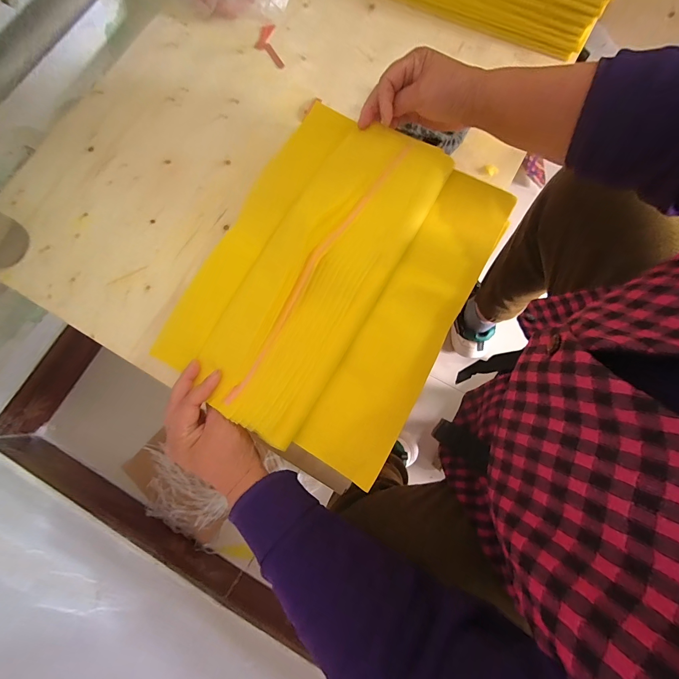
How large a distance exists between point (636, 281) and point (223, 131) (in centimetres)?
53.8

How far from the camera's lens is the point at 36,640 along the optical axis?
0.412 meters

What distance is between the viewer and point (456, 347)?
2.716 feet

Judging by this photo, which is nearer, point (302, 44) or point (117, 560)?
point (302, 44)

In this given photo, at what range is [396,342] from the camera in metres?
0.341

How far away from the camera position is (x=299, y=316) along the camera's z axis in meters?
0.329

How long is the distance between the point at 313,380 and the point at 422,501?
0.677 ft

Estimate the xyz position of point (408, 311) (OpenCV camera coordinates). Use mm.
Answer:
(73, -30, 342)

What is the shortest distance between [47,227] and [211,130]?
27.1 cm

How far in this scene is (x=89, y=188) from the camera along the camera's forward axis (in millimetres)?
468

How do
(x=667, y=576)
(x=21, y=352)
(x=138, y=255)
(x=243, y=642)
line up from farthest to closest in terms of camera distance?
(x=21, y=352) > (x=243, y=642) > (x=138, y=255) > (x=667, y=576)

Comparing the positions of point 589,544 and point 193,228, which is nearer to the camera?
point 589,544

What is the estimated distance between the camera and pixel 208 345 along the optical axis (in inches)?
13.40

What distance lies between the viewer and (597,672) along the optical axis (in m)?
0.136

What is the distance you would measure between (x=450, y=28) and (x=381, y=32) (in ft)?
0.383

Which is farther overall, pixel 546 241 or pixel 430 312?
pixel 546 241

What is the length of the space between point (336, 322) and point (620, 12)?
880mm

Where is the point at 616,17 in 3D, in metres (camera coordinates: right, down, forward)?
(0.546, -0.635, 0.637)

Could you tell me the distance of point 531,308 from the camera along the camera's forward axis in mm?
435

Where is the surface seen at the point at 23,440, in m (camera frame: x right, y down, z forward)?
(-0.732, 0.235, 0.747)

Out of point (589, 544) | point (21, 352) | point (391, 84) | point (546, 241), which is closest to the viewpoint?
point (589, 544)

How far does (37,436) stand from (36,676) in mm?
587

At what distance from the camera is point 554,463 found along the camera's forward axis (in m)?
0.209
